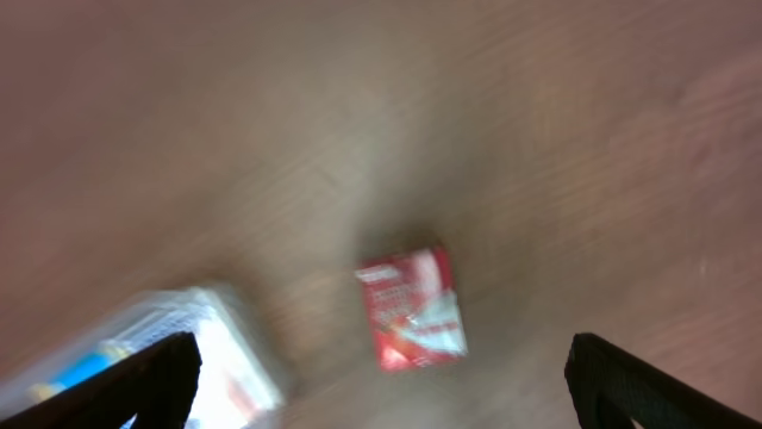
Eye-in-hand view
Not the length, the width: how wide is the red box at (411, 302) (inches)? Roughly 2.8 in.
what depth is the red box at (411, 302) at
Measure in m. Roughly 0.314 m.
